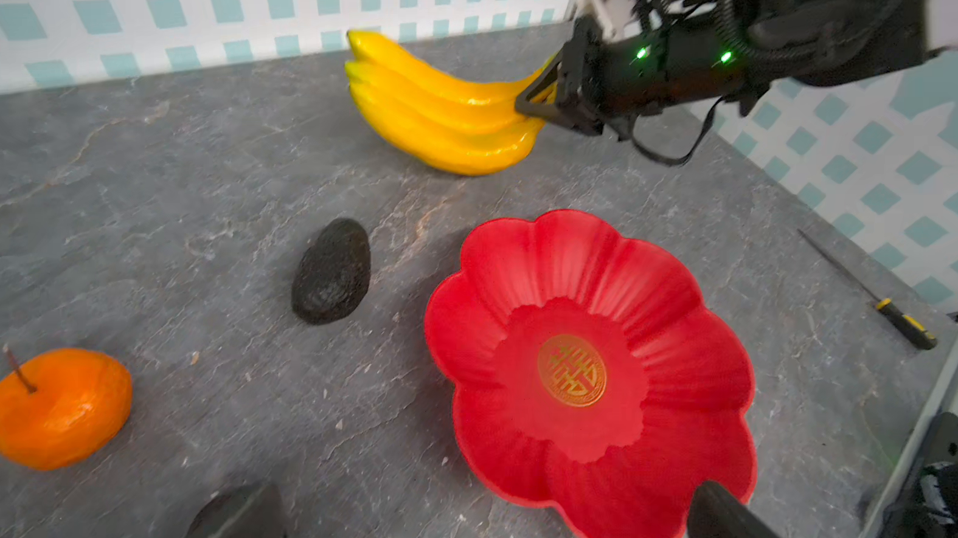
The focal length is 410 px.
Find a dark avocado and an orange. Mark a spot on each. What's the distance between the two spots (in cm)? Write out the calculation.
Dark avocado: at (331, 272), depth ~ 29.4 cm
Orange: at (58, 406), depth ~ 22.1 cm
Gap in the image plane ~ 14.0 cm
Depth gap = 29.4 - 22.1 = 7.3 cm
Total distance = sqrt(gap in the image plane**2 + depth gap**2) = sqrt(14.0**2 + 7.3**2) = 15.8 cm
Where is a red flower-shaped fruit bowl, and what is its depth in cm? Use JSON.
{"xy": [587, 275], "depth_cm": 38.3}
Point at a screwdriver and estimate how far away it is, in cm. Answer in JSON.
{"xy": [903, 320], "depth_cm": 45.3}
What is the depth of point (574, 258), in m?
0.38
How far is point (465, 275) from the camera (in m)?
0.32
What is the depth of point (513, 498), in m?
0.23
